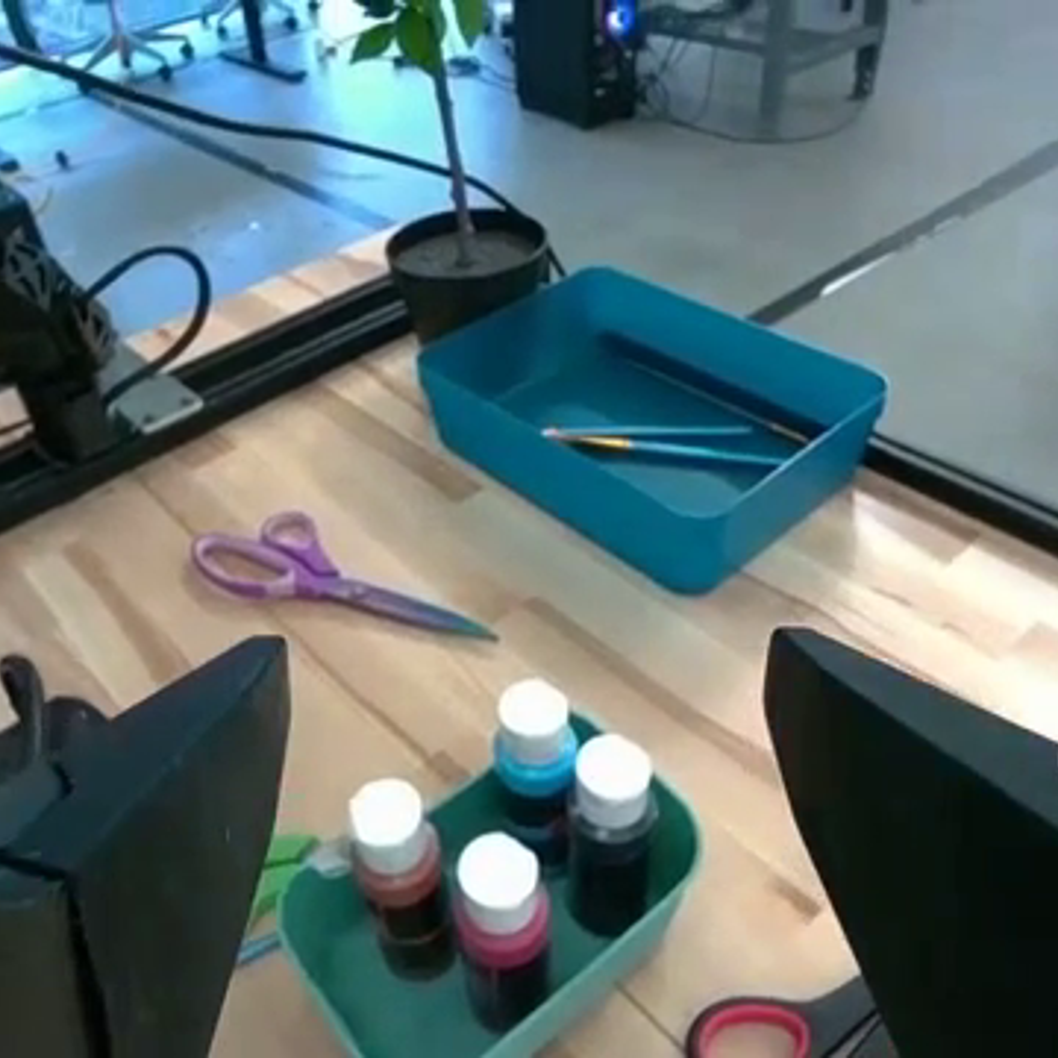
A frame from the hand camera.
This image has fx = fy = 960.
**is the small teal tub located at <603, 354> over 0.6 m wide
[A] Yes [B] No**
[B] No

